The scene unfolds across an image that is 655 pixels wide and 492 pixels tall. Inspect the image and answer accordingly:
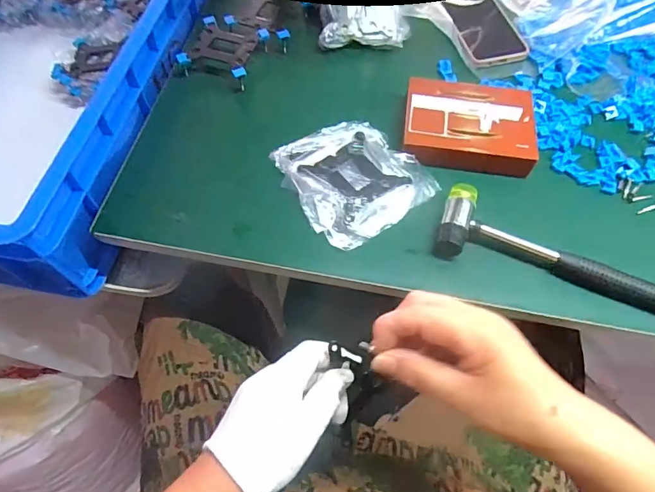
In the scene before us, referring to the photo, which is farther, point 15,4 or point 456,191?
point 15,4

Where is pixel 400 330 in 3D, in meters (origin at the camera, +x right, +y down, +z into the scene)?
(0.049, 0.057, 0.293)

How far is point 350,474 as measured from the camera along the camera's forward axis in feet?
1.344

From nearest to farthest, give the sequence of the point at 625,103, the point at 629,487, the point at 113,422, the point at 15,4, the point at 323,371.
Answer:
1. the point at 629,487
2. the point at 323,371
3. the point at 625,103
4. the point at 15,4
5. the point at 113,422

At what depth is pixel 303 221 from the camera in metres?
0.451

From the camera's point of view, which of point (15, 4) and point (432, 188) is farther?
point (15, 4)

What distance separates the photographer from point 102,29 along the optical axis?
61.1cm

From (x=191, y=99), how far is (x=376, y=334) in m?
0.394

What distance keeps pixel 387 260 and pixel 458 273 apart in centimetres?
6.9

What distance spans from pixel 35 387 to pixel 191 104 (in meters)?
0.535

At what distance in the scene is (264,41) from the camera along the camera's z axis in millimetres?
556

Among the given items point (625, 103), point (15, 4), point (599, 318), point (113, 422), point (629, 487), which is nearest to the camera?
point (629, 487)

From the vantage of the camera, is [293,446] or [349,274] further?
[349,274]

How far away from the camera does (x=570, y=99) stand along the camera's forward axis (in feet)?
1.747

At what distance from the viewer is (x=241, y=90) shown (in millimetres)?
530

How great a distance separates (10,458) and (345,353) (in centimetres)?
70.8

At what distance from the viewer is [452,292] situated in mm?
417

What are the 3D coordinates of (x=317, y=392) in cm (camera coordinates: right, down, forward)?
(-0.8, 11.6, 34.5)

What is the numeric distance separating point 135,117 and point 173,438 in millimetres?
359

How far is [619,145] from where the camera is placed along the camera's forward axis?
498mm

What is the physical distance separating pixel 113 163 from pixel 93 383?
489mm

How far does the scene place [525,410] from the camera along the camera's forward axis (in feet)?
0.872

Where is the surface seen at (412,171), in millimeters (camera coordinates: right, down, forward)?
(90, -78, 465)
